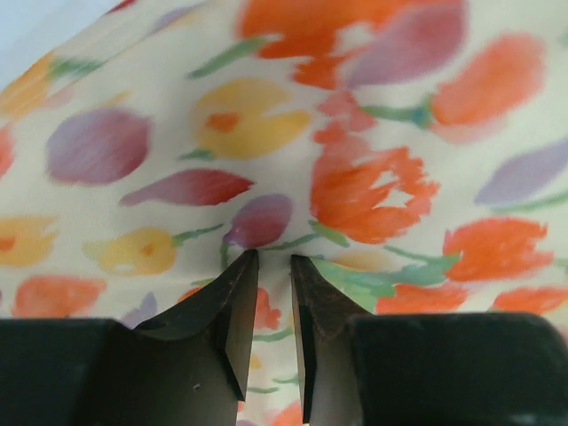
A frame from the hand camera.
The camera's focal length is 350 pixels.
How far away from the viewer does pixel column 316, row 24 sit, in metres? Leave out the unit. 0.102
Would you say pixel column 90, row 332 or pixel column 535, row 236 is farther from the camera? pixel column 535, row 236
Distance of pixel column 463, row 241 from the lens, in metres? Leave out the unit. 0.140
I'd like to know which is nearer the camera: pixel column 300, row 195 or pixel column 346, row 27. pixel column 346, row 27
